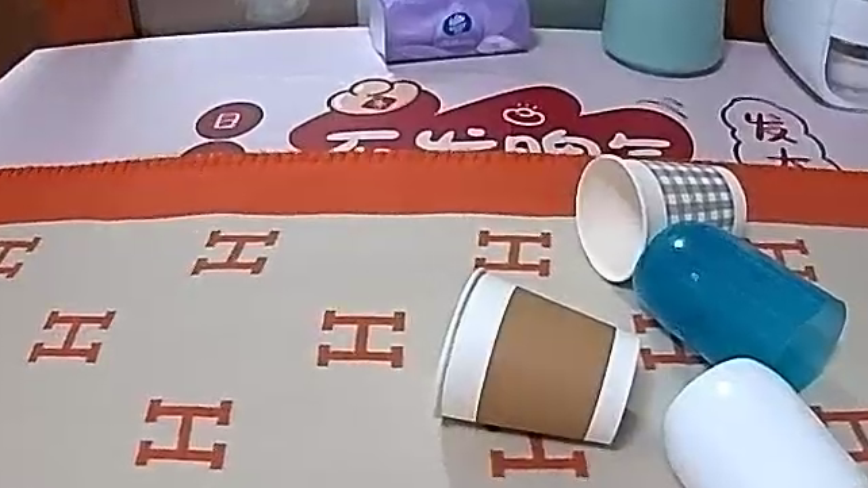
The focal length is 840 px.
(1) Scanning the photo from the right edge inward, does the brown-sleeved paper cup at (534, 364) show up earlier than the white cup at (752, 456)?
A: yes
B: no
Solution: B
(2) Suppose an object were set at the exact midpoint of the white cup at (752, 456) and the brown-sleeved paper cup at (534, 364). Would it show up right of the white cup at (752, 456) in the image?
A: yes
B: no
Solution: B
